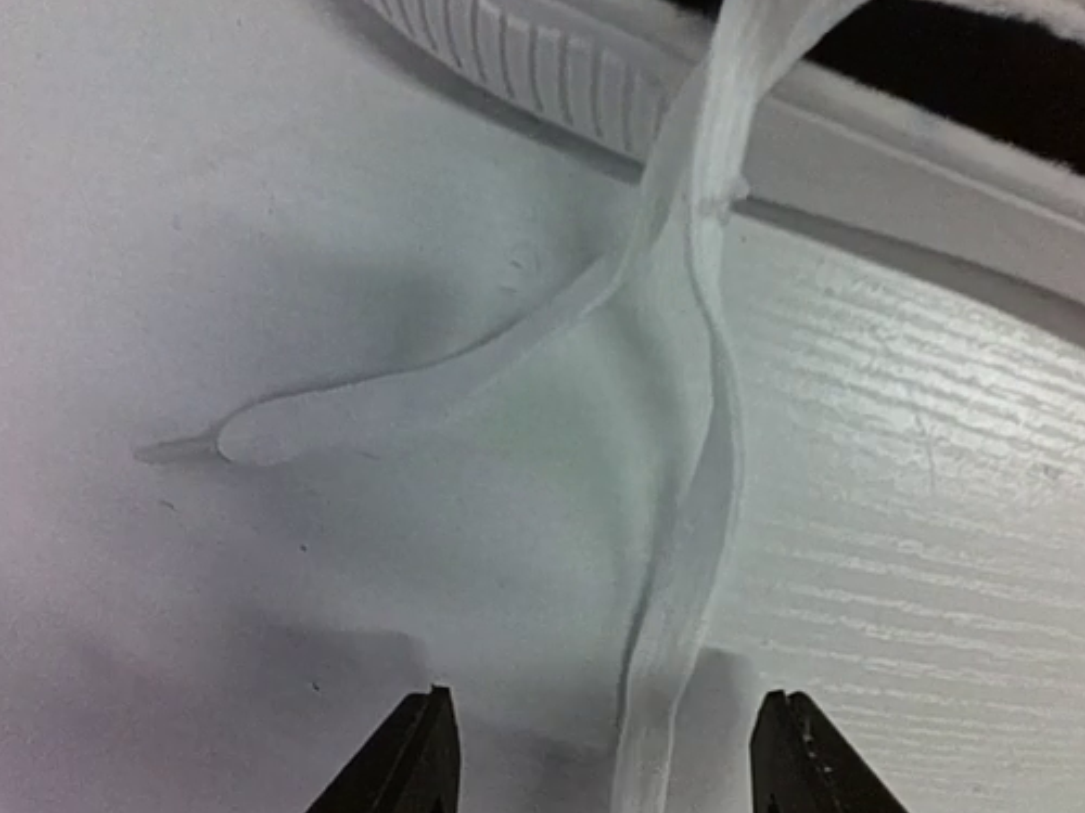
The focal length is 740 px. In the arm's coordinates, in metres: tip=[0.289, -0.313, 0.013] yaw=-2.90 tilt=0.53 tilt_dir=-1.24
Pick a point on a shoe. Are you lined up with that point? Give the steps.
Shoe: pixel (1079, 111)
Spot straight below the gripper: (623, 687)
Gap right in the image ≈ 0.050 m
Gap up in the image ≈ 0.073 m
Image right, in the arm's axes = (cos(yaw), sin(yaw)) = (cos(-2.90), sin(-2.90)) = (-0.971, -0.239)
Image up, in the arm's axes = (-sin(yaw), cos(yaw)) = (0.239, -0.971)
Move = gap right * image right + gap up * image up = 0.050 * (-0.971, -0.239) + 0.073 * (0.239, -0.971) = (-0.031, -0.083) m
Target = tip + move = (0.289, -0.313) + (-0.031, -0.083) = (0.258, -0.396) m
Length of the move = sqrt((-0.031)^2 + (-0.083)^2) = 0.089 m
Lined up (within 0.02 m)? 0.089 >= 0.02, so no
